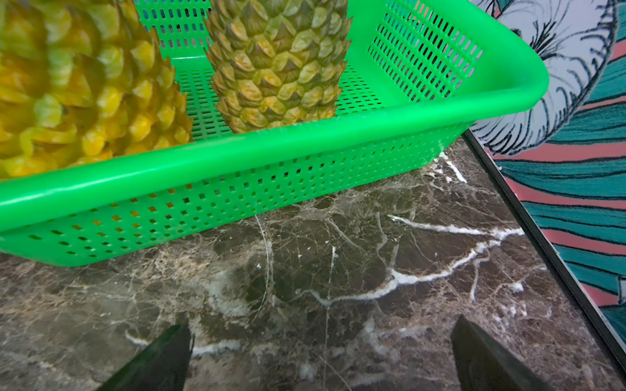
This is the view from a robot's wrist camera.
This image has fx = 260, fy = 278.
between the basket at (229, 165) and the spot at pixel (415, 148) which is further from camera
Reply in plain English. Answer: Given the basket at (229, 165) and the spot at pixel (415, 148), the farther one from the lens is the spot at pixel (415, 148).
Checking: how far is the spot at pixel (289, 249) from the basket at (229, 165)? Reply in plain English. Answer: A straight line from the spot at pixel (289, 249) to the basket at (229, 165) would be 10.1 centimeters long.
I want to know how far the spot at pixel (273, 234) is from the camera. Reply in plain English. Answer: The spot at pixel (273, 234) lies at roughly 18.9 centimeters from the camera.
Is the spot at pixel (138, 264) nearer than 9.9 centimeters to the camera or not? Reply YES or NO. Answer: NO
